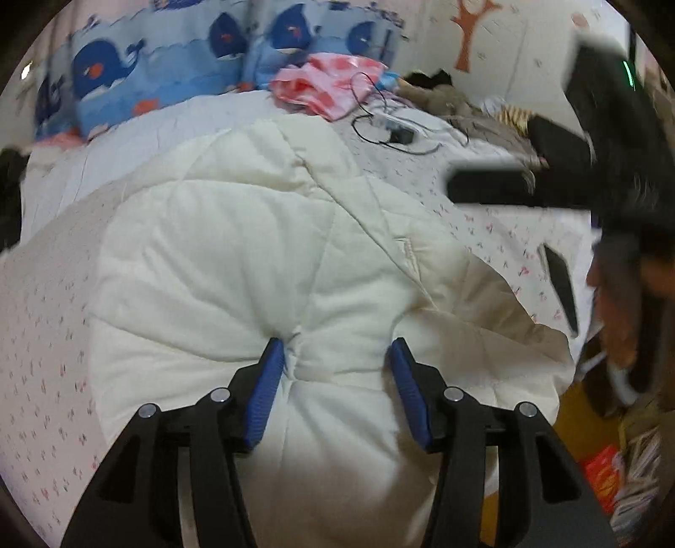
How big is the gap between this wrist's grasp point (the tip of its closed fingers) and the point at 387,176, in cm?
41.8

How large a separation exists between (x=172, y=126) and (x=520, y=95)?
4.892 feet

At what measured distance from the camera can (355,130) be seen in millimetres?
632

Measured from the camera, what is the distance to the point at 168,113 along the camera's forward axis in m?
0.588

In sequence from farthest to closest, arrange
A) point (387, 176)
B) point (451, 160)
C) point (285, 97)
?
1. point (285, 97)
2. point (451, 160)
3. point (387, 176)

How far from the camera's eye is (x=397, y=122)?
659mm

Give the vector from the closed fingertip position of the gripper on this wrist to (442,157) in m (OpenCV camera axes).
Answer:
(0.259, -0.347, 0.429)

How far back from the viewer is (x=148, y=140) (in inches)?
19.27

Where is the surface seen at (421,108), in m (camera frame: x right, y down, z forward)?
(0.289, -0.605, 0.727)

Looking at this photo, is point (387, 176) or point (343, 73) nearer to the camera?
point (387, 176)

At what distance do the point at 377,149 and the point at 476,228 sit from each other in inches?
12.49

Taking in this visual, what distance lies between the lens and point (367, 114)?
705 mm

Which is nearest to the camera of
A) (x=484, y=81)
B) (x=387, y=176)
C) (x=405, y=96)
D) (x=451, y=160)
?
(x=387, y=176)

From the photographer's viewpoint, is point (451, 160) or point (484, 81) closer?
point (451, 160)

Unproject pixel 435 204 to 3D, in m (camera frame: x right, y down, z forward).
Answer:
(0.168, -0.135, 0.417)

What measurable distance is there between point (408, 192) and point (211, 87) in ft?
2.960

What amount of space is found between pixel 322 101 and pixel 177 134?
0.428 metres

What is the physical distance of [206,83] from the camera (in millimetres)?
678

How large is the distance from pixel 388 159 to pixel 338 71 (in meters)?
0.546

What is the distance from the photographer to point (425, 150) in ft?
1.900

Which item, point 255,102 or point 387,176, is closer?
point 387,176

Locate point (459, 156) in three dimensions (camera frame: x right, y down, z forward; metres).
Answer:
(0.316, -0.329, 0.571)

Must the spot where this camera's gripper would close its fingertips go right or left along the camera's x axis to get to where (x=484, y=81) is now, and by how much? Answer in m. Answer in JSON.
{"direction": "right", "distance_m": 0.775}

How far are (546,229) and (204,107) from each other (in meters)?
0.971

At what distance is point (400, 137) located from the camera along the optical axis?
0.626 meters

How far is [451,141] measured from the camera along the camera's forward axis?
623 millimetres
